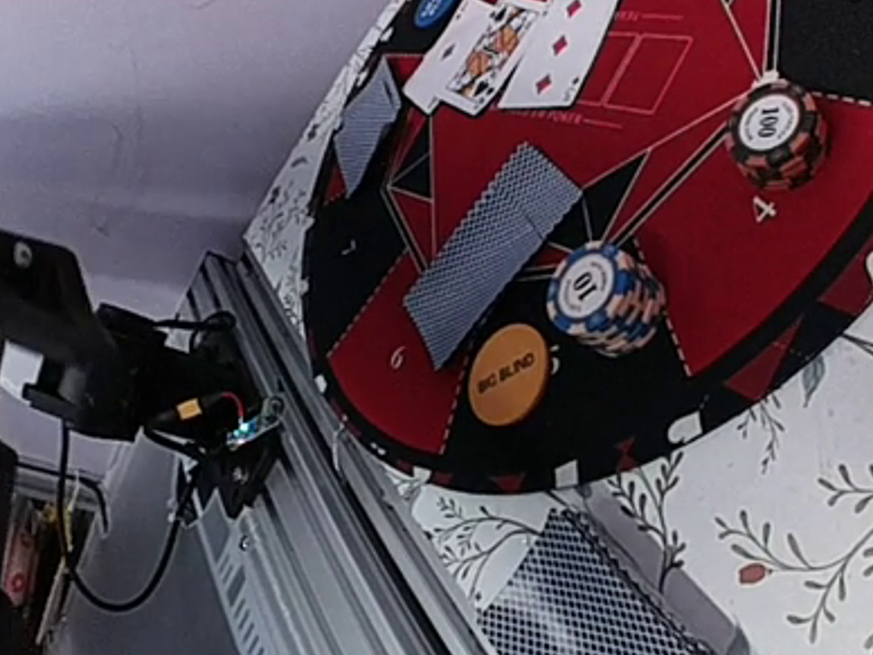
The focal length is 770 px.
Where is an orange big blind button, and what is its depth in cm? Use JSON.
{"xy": [511, 365], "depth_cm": 35.0}
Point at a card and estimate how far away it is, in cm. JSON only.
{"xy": [568, 41], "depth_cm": 39.3}
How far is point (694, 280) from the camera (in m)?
0.298
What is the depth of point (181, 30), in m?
0.556
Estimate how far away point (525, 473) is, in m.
0.332
